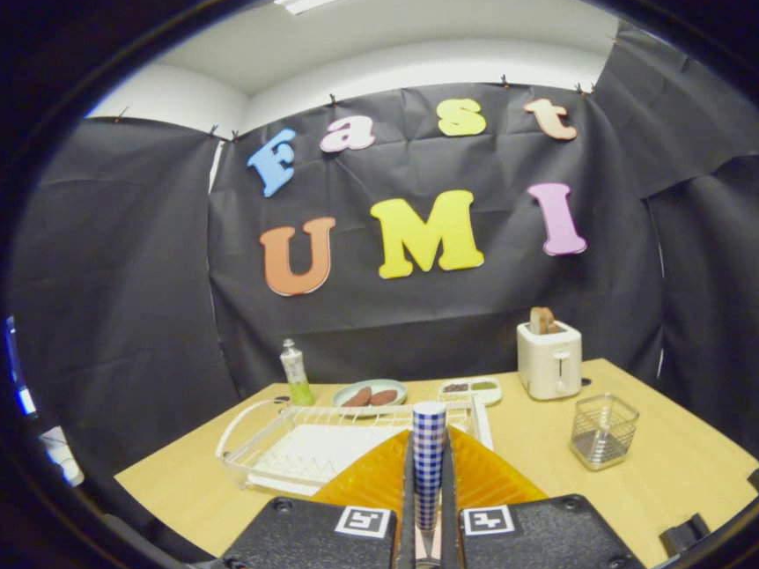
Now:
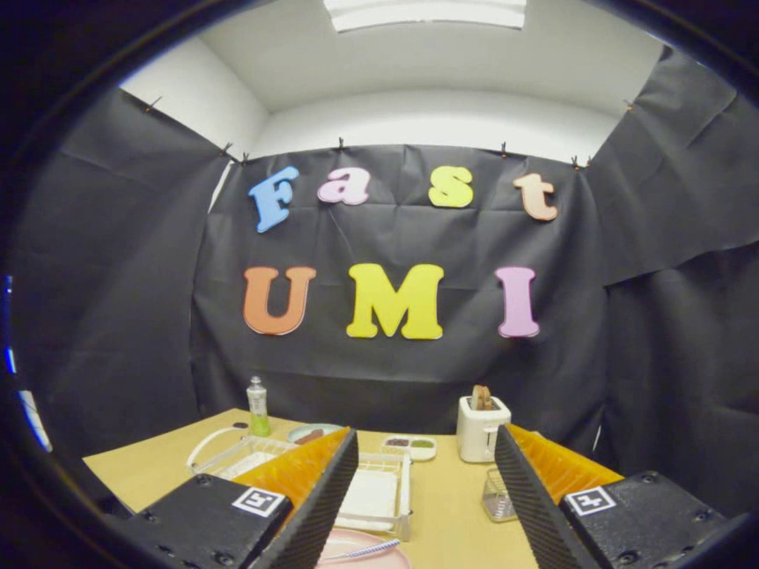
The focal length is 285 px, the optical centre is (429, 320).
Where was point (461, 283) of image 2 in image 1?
[494, 205]
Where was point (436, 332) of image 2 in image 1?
[477, 259]
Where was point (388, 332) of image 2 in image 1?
[425, 267]
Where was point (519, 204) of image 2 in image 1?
[536, 126]
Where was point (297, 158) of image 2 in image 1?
[290, 121]
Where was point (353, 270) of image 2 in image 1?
[375, 210]
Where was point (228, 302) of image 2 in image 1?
[248, 273]
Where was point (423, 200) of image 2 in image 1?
[434, 132]
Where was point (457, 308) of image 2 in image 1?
[494, 231]
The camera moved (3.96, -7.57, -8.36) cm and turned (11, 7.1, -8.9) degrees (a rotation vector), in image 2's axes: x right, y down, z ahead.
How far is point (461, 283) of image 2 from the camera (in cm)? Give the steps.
Same point in image 1: (494, 205)
Lens distortion: too large to triangulate
Depth by eye ≈ 104.0 cm
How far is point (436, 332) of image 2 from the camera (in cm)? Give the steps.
Same point in image 1: (477, 259)
Lens distortion: too large to triangulate
Depth by eye ≈ 101.1 cm
